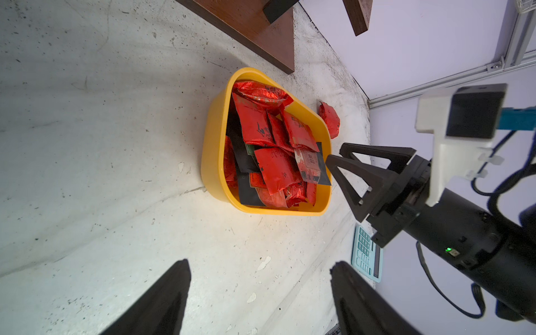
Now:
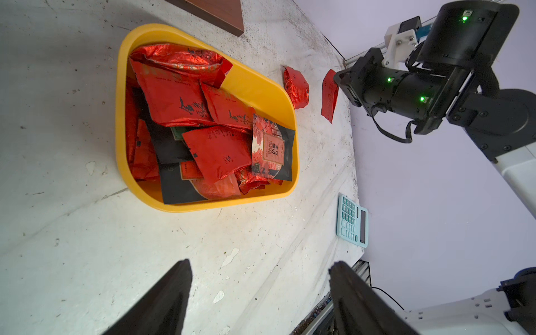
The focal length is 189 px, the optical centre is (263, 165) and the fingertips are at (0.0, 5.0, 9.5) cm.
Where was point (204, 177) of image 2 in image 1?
[267, 187]
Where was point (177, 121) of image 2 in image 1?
[254, 140]
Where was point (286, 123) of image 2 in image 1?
[322, 151]
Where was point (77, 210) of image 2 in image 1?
[168, 199]
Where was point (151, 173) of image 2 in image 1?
[228, 178]
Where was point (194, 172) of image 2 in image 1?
[258, 182]
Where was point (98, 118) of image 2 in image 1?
[190, 129]
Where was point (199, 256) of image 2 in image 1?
[242, 256]
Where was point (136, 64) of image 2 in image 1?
[234, 95]
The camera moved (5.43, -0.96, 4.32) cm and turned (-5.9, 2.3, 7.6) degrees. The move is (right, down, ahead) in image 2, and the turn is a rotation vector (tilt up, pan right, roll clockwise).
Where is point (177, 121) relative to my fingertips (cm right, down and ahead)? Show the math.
In image 1: (254, 140)
Lens distortion: small
Corrected for the turn = (254, 140) rotated by (5.9, -2.3, -7.6) degrees = (242, 122)
Shift in x = 242 - 177 = 65 px
Pixels from centre = 242 - 263 = -21 px
Depth = (focal length * move right - pixels from centre * move ahead) / shift = (189 * 5.43 - (-21) * 4.32) / 65 = (1026.27 - (-90.72)) / 65 = 1116.99 / 65 = 17.2 cm
Right of the camera ~ -7.9 cm
Down from the camera ~ -3.8 cm
From the fingertips = (right, down, depth) - fingertips = (-7.9, -3.8, 17.2) - (0.0, 5.0, 9.5) = (-7.9, -8.8, 7.7) cm
Would closing now pinch that exact spot? no
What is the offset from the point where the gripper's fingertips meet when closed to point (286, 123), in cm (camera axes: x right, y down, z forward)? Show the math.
In image 1: (322, 151)
Lens distortion: small
Corrected for the turn = (322, 151) rotated by (5.9, -2.3, -7.6) degrees = (311, 124)
Shift in x = 311 - 286 = 25 px
Pixels from centre = 311 - 263 = 48 px
Depth = (focal length * move right - pixels from centre * move ahead) / shift = (189 * 5.43 - 48 * 4.32) / 25 = (1026.27 - 207.36) / 25 = 818.91 / 25 = 32.8 cm
Right of the camera ~ 3.9 cm
Down from the camera ~ -6.9 cm
From the fingertips = (right, down, depth) - fingertips = (3.9, -6.9, 32.8) - (0.0, 5.0, 9.5) = (3.9, -11.9, 23.3) cm
Would closing now pinch that exact spot? no
